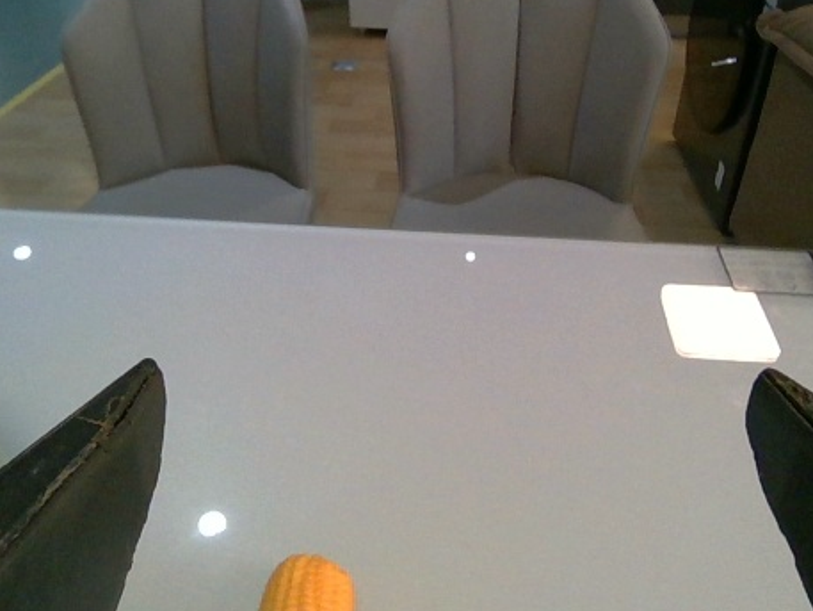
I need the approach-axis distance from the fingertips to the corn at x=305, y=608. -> The corn at x=305, y=608 lies ahead of the gripper tips, along the gripper axis, by 142 mm.
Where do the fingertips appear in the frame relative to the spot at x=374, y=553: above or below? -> The fingertips appear above the spot at x=374, y=553 in the frame.
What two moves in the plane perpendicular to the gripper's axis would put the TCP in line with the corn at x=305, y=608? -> To center the corn at x=305, y=608 on the tool axis, the gripper moves 56 mm to the left and 283 mm down.
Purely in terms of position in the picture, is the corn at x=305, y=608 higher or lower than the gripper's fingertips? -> In the picture, the corn at x=305, y=608 appears lower than the gripper's fingertips.
